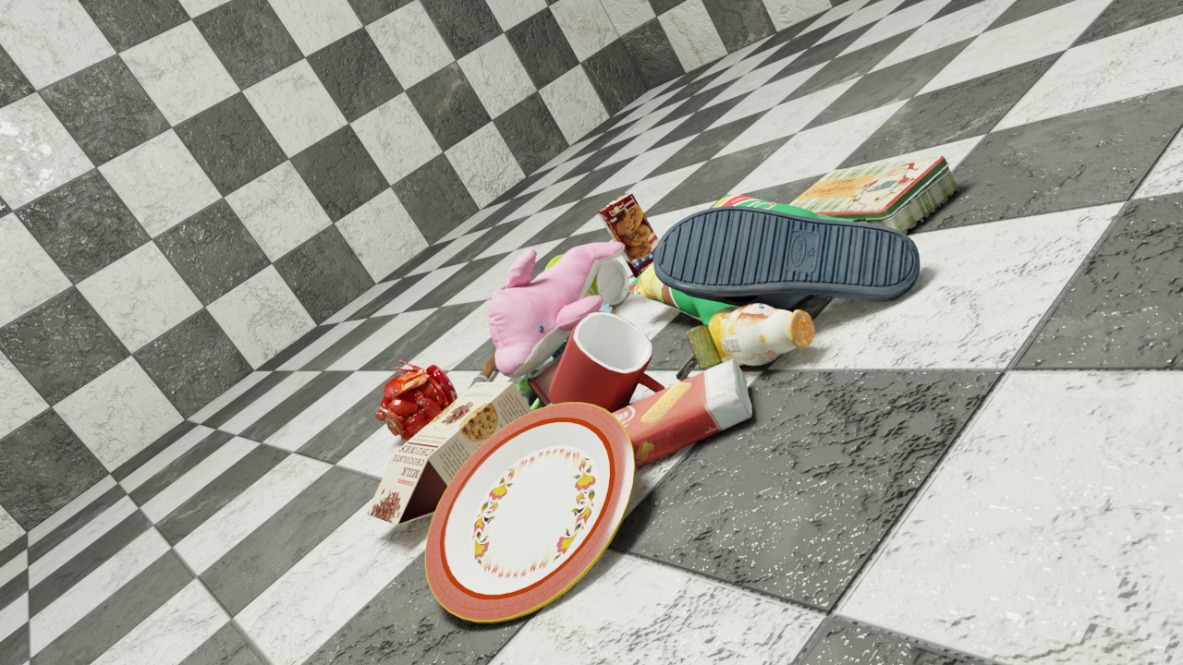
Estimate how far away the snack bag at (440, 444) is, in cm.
99.9
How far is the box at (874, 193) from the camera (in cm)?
103.4
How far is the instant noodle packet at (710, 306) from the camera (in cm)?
103.2
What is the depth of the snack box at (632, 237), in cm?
123.6
